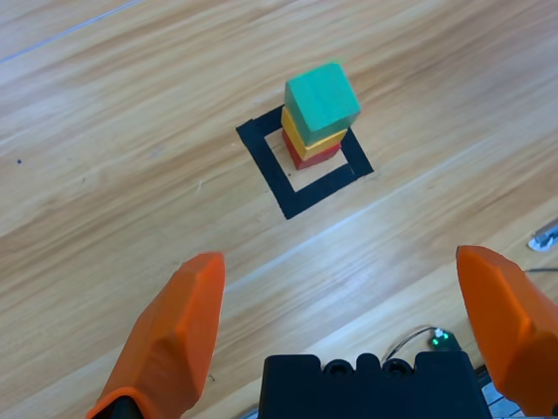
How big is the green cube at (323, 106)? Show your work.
Physical size: about 4.7 cm
Edge pixels: (308, 72), (336, 133)
Size in pixels = sqrt((336 - 308)^2 + (133 - 72)^2) = 67 px
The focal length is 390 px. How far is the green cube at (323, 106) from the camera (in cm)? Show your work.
Depth = focal length * physical size / size in pixels = 390 * 4.7 / 67 = 27.4 cm
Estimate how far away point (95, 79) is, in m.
0.368
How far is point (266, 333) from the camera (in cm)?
37.8
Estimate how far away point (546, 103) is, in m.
0.427
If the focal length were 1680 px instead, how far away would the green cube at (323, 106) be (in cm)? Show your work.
Depth = focal length * physical size / size in pixels = 1680 * 4.7 / 67 = 117.9 cm
